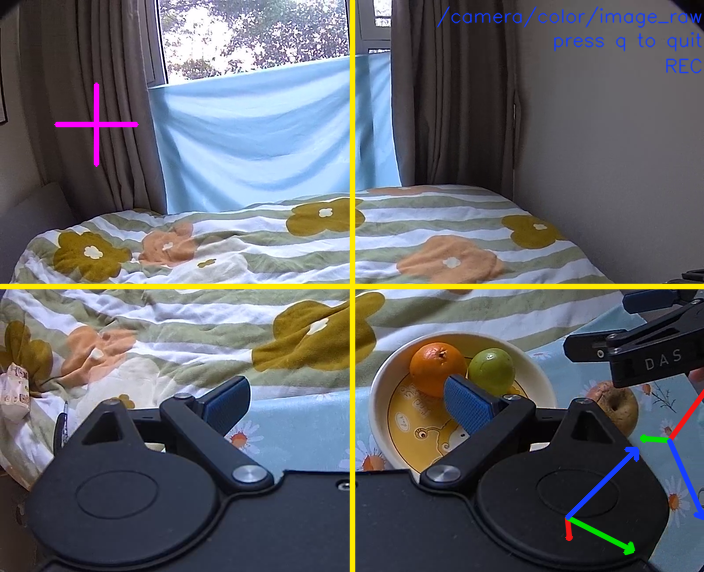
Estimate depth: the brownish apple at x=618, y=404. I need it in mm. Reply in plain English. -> About 241 millimeters.
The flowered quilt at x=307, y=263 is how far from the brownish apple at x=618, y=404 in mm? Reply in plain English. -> I get 797 millimeters.
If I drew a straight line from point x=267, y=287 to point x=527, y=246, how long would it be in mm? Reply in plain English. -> Best guess: 776 millimeters.
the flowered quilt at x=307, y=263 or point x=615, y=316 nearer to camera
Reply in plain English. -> Looks like point x=615, y=316.
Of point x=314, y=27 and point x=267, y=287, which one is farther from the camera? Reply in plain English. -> It would be point x=314, y=27.
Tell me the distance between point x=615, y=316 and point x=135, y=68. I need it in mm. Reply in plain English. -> Roughly 1716 millimeters.
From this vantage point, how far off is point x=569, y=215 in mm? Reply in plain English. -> It's 1009 millimeters away.
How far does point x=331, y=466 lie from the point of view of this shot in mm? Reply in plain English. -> 296 millimeters or so.
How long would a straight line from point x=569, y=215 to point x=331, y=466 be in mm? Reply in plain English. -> They're about 1229 millimeters apart.
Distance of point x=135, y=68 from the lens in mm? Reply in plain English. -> I'd say 871 millimeters.
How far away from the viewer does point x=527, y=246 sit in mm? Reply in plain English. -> 887 millimeters from the camera.
